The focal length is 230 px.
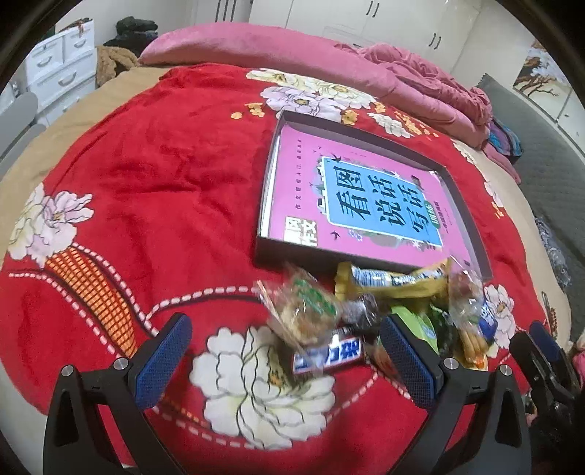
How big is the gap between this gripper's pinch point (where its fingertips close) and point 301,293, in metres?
0.013

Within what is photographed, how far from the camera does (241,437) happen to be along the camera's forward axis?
104mm

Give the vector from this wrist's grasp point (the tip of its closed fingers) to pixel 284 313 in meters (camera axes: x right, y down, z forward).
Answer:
(-0.002, 0.002, -0.002)

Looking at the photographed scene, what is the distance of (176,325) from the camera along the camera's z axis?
3.60 inches

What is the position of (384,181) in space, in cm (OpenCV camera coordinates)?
(13.1, -9.6, 28.1)

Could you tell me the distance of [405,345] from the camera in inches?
3.17

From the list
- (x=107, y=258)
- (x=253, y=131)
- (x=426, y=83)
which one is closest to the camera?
(x=107, y=258)

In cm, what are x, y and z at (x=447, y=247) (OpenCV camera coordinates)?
(21.2, -0.4, 24.8)

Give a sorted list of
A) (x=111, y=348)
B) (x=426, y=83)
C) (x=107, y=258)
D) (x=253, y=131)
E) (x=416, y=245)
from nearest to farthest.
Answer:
(x=111, y=348) < (x=107, y=258) < (x=416, y=245) < (x=253, y=131) < (x=426, y=83)

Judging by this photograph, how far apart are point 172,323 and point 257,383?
0.073 m

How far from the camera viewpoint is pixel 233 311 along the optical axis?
15.2 centimetres

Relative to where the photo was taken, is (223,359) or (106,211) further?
(106,211)

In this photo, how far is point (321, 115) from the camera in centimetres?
33.5

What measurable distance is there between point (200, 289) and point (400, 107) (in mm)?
742

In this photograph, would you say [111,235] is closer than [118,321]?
No

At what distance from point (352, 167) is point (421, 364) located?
0.267m

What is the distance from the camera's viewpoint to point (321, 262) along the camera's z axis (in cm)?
17.8

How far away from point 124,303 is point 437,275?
25.0cm

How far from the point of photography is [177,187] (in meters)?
0.210

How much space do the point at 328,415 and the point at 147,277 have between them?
166mm

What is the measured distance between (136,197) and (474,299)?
33.1 cm

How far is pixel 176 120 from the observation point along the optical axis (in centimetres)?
25.3

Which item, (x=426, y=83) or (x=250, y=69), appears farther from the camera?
(x=426, y=83)

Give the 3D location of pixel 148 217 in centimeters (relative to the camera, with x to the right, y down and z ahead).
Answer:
(-12.7, -3.0, 17.4)

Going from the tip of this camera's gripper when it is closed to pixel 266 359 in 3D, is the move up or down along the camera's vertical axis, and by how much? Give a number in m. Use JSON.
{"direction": "down", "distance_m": 0.039}

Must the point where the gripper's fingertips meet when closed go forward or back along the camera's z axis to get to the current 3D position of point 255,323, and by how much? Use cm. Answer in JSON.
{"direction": "forward", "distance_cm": 2.1}

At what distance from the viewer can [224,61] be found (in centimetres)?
42.0
